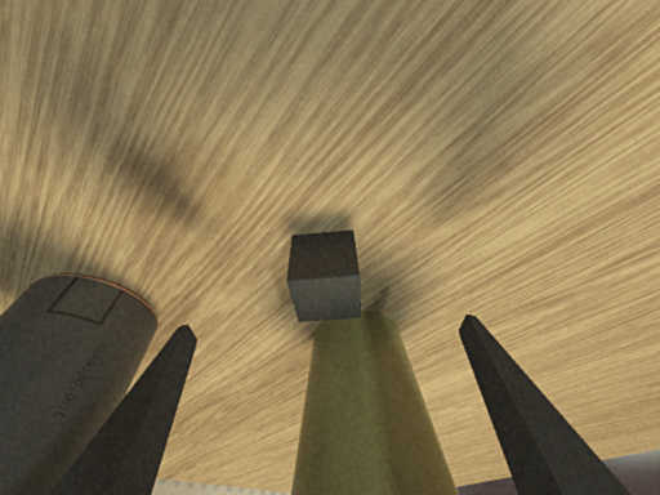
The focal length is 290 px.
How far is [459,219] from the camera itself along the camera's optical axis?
13.4cm

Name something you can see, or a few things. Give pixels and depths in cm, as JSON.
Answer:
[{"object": "cup", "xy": [366, 417], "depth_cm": 12.9}, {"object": "block", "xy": [324, 276], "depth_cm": 11.6}, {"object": "can", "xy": [63, 373], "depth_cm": 12.0}]

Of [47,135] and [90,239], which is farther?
[90,239]

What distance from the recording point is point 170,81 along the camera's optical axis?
0.094 metres

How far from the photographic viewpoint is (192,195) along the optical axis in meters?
0.122

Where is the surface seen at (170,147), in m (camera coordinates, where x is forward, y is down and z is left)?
(0.108, -0.038, 0.060)

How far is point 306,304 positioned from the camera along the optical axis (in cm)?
12.6

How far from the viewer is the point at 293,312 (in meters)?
0.179

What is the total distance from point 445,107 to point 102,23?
0.358ft

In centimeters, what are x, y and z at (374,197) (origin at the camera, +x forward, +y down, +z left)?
(12.5, -2.2, -1.9)

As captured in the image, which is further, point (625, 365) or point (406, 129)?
point (625, 365)

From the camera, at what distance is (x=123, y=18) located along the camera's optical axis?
0.083 metres

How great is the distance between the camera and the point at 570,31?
87 millimetres

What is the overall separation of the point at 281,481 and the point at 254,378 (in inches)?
16.61

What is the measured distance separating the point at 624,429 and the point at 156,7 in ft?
1.908

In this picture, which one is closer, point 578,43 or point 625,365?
point 578,43

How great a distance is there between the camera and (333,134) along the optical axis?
10.6cm

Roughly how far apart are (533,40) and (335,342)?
6.03 inches
